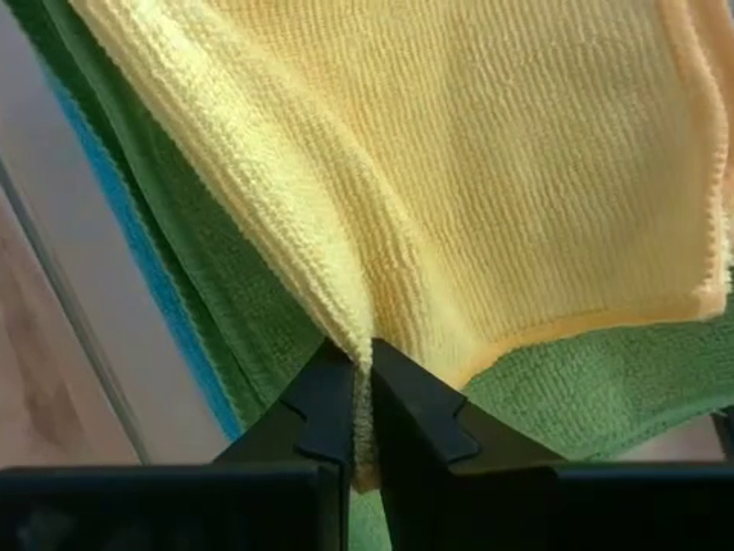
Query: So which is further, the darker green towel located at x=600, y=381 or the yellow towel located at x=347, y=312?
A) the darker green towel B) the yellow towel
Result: A)
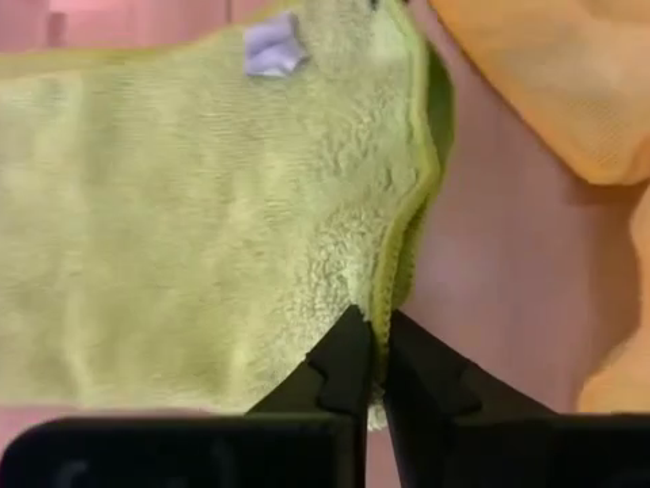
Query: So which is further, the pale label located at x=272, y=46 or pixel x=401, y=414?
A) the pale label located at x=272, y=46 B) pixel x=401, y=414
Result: A)
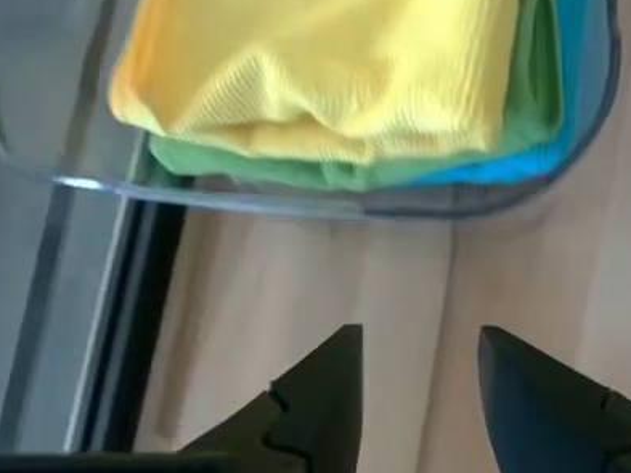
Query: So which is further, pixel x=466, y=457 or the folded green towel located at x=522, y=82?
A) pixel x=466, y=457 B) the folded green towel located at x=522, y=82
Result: A)
